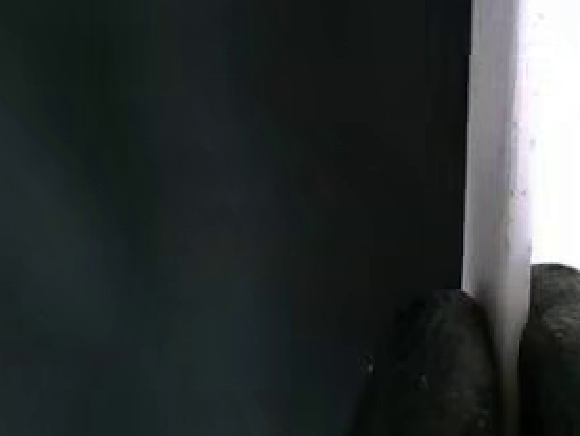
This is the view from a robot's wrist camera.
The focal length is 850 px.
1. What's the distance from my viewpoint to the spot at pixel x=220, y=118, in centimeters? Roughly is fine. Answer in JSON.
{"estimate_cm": 12}
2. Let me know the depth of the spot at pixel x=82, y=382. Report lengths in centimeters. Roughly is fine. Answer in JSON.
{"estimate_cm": 12}
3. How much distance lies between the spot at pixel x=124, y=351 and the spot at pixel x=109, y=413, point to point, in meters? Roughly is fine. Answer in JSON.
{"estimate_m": 0.01}
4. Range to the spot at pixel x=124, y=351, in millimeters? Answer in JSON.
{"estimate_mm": 118}
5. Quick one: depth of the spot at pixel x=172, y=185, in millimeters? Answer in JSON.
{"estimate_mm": 117}
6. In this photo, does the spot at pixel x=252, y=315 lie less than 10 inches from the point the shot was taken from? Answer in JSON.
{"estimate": true}
